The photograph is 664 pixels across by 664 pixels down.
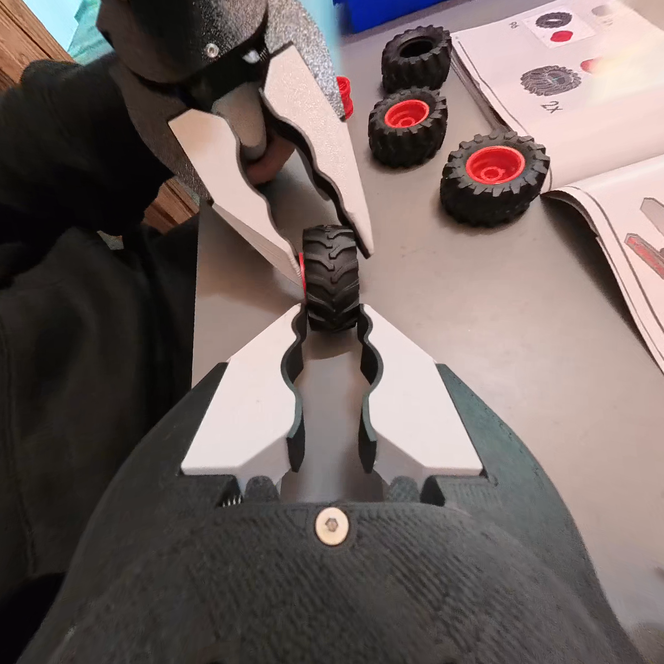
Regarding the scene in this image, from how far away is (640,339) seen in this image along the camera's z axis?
0.436 ft

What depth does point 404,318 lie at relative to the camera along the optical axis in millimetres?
165

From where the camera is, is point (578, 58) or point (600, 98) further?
point (578, 58)

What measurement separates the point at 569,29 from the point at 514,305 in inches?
9.92

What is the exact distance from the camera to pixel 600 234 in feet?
0.463

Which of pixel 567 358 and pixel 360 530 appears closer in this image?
pixel 360 530

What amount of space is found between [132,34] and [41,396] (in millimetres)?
215

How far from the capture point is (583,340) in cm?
13.9

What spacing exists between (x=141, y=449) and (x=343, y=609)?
0.055 meters

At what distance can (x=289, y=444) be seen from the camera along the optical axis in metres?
0.070

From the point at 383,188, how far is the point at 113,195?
252mm

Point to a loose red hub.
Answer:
(344, 97)

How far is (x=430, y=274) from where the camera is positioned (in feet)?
0.564

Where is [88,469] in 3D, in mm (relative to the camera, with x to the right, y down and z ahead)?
(-160, 90, 183)

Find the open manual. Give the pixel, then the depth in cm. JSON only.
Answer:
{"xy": [574, 72], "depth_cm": 20.0}

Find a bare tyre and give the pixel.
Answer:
(416, 57)

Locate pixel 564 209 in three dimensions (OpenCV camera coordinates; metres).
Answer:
(0.140, -0.074, 0.168)

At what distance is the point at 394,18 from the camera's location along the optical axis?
0.954ft

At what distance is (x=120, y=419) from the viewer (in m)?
0.203

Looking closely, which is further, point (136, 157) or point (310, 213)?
point (136, 157)
